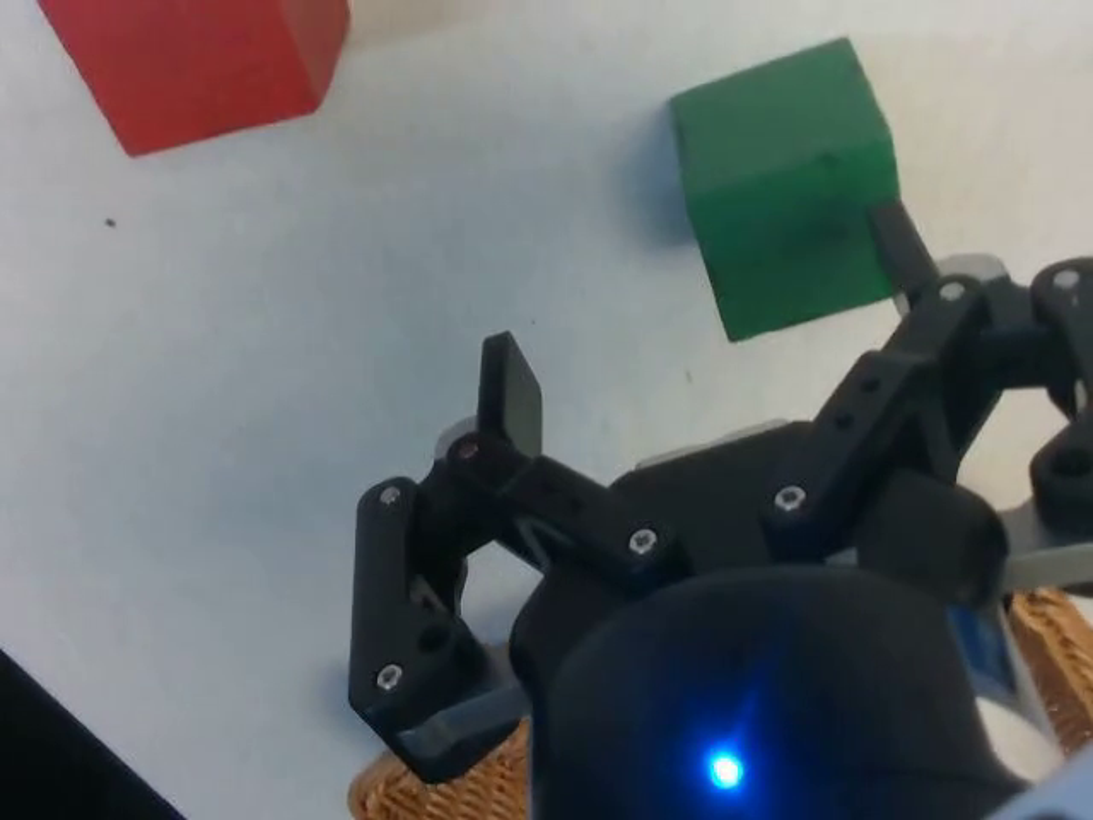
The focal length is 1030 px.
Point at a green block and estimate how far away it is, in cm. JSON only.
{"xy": [786, 183], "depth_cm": 24.3}
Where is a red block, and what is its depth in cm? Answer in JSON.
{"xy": [198, 58], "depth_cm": 22.5}
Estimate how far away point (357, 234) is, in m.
0.315
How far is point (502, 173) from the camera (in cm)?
30.0
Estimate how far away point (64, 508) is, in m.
0.401
